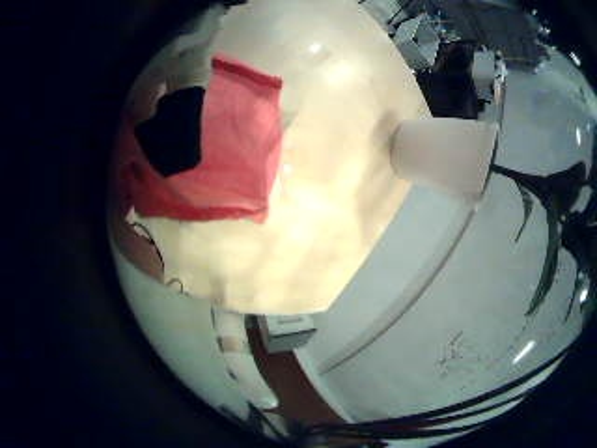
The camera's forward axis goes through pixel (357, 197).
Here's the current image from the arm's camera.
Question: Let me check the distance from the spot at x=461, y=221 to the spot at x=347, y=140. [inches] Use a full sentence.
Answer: The real-world distance between the spot at x=461, y=221 and the spot at x=347, y=140 is approximately 28.2 inches.

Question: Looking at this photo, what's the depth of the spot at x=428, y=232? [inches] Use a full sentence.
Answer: Seen from the camera, the spot at x=428, y=232 lies at a depth of 28.5 inches.

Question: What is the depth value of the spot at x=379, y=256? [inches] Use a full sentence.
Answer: As far as I can tell, the spot at x=379, y=256 is 33.7 inches from the camera.

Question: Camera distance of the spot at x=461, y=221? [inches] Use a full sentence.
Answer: The estimated depth of the spot at x=461, y=221 from the camera is 24.6 inches.

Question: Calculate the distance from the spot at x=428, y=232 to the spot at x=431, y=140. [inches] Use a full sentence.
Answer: The estimated distance from the spot at x=431, y=140 to the spot at x=428, y=232 is 24.7 inches.

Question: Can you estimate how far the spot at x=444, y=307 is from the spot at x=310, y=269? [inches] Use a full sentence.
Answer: The vector from the spot at x=310, y=269 to the spot at x=444, y=307 has a length of 27.9 inches.

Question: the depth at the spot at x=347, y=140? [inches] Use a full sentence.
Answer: The range from the camera to the spot at x=347, y=140 is 9.8 inches.

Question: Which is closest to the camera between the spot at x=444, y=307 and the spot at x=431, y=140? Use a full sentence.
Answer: Looking at the spot at x=444, y=307 and the spot at x=431, y=140, the camera sits closer to the spot at x=431, y=140.

